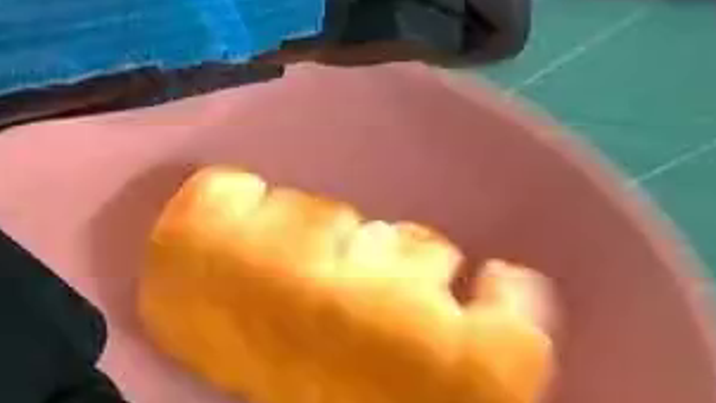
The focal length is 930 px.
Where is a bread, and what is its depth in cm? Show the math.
Pixel: (321, 314)
Edge pixels: (151, 242), (541, 402)
Size in the image = sqrt((541 - 151)^2 + (402 - 242)^2) = 422 px
Real size ≈ 10.9 cm
Distance = focal length * real size / size in the image = 930 * 10.9 / 422 = 24.0 cm
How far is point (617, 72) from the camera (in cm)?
44.7
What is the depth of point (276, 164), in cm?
27.5
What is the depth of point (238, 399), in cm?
26.1
